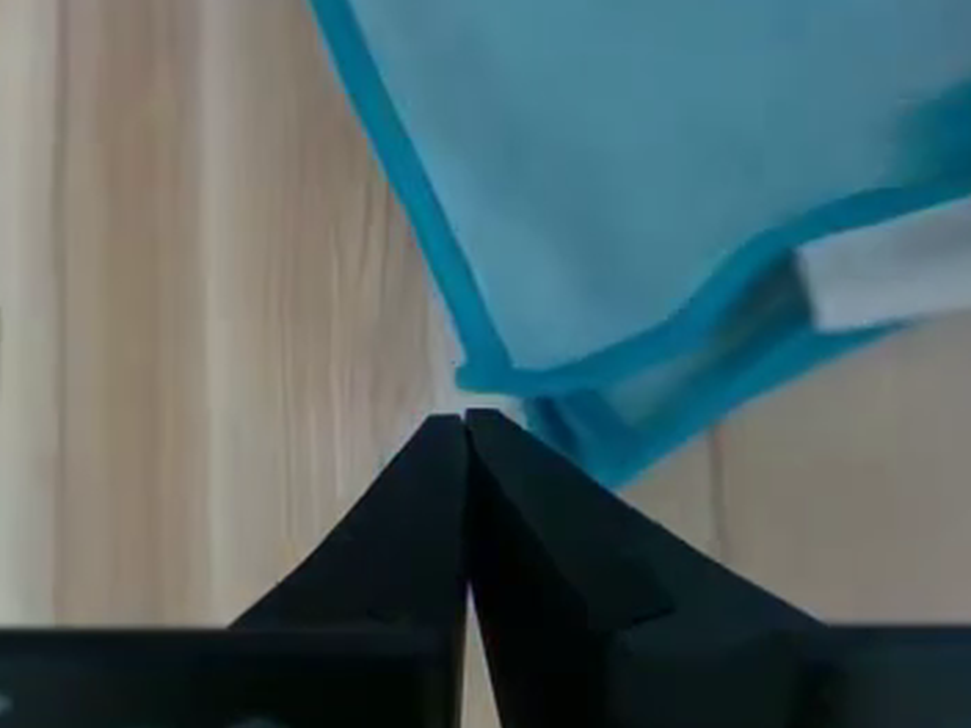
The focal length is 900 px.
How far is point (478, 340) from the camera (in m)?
0.149
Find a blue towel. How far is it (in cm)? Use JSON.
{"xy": [732, 20], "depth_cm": 14.2}
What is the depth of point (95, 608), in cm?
16.7
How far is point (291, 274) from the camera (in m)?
0.163
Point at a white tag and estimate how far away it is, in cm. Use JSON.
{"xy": [908, 268], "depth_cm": 12.6}
